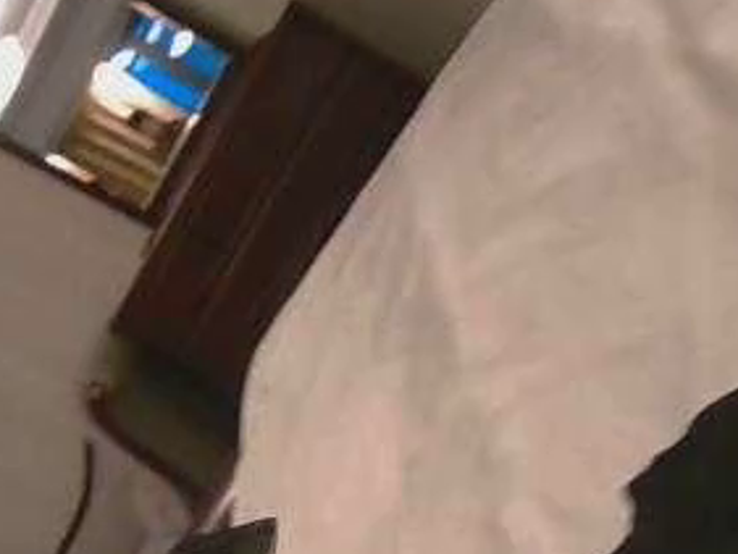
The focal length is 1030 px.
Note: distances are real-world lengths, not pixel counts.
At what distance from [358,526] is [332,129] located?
2321mm

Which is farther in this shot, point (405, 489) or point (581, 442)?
point (405, 489)

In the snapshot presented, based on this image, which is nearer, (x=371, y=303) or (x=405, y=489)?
(x=405, y=489)

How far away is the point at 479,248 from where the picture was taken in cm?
90.1

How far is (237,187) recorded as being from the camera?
308.4cm

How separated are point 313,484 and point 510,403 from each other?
39.2 centimetres

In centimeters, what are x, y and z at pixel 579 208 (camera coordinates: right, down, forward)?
(15.1, -4.9, 72.8)

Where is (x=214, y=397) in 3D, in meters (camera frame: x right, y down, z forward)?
(-0.509, 0.406, 3.501)

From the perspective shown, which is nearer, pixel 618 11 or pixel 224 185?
pixel 618 11

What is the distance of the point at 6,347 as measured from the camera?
12.024 feet

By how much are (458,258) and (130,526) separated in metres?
3.12

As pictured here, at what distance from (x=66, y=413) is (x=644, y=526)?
3.50 m

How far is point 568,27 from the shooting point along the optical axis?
1024 mm

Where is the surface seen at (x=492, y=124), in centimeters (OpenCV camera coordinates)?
(13.2, -16.0, 108.4)

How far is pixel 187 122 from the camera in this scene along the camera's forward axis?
3480 millimetres

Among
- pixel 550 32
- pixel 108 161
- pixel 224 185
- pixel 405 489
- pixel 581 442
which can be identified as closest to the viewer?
pixel 581 442

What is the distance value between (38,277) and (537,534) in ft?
10.77

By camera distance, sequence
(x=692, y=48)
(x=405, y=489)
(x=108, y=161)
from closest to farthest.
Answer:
(x=692, y=48) → (x=405, y=489) → (x=108, y=161)

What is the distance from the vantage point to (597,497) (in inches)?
20.67

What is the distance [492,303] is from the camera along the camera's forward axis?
0.80 meters

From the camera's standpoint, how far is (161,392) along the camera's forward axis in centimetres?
331.8

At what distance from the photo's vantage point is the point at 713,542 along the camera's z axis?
405 millimetres

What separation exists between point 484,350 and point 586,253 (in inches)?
4.91
